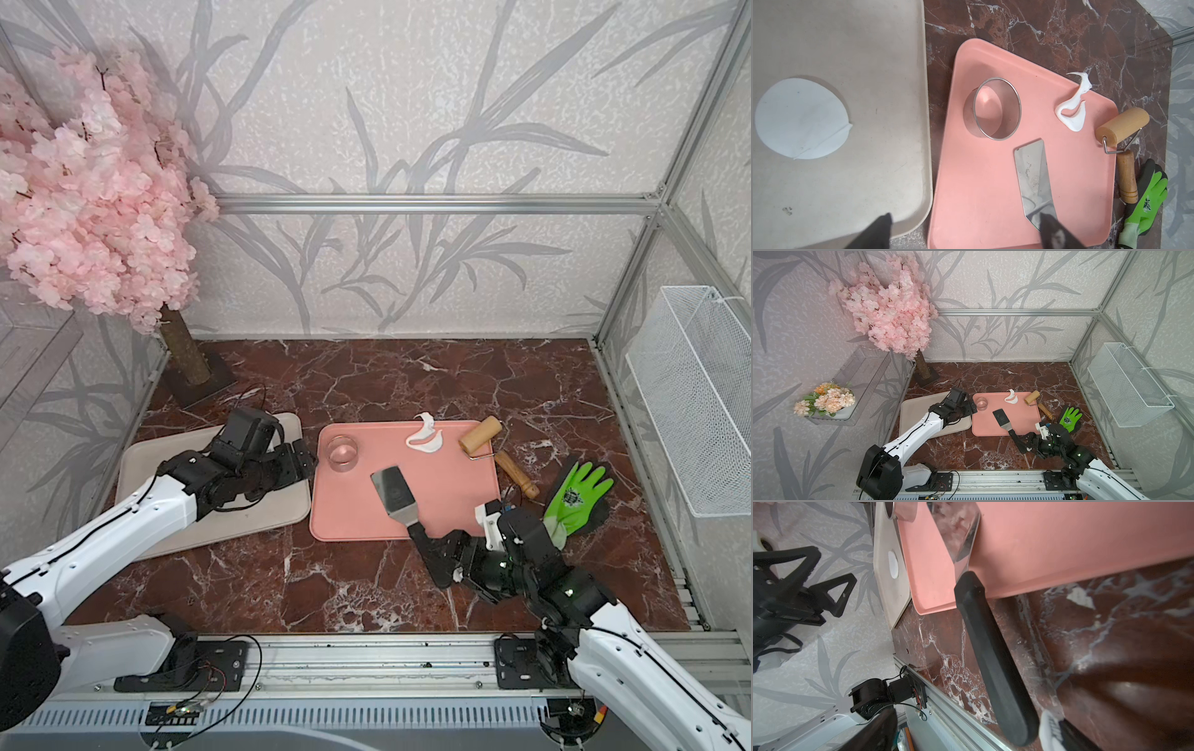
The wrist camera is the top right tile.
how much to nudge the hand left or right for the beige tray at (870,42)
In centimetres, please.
left 9.9 cm
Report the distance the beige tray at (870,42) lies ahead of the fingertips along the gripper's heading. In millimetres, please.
approximately 136 mm
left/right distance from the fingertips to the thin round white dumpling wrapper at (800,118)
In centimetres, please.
left 14.9 cm
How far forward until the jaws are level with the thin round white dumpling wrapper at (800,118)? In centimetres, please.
approximately 7.9 cm
